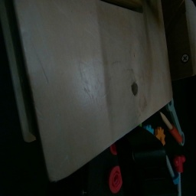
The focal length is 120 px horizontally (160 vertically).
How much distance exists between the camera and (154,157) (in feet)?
0.233

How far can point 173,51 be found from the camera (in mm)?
162

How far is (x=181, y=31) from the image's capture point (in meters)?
0.153

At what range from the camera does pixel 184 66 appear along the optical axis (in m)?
0.154

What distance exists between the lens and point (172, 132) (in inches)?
14.99

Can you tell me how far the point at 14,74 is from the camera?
125 millimetres

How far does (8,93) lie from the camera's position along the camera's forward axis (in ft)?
0.465

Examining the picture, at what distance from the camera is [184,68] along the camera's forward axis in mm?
155

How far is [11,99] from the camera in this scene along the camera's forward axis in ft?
0.468
